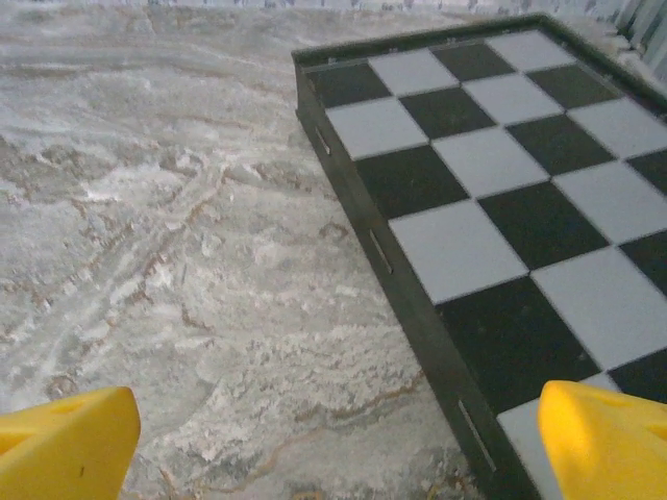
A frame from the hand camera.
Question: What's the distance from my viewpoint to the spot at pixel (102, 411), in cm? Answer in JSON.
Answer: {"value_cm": 8.2}

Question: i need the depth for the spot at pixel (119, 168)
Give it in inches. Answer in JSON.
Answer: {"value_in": 9.4}

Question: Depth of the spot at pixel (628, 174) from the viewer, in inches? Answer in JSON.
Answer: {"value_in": 7.3}

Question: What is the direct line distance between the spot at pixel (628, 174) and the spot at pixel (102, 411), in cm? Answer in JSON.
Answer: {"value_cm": 22.0}

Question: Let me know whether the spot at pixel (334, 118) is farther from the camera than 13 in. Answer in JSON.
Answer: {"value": false}

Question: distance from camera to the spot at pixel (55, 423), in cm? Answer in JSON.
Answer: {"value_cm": 7.4}

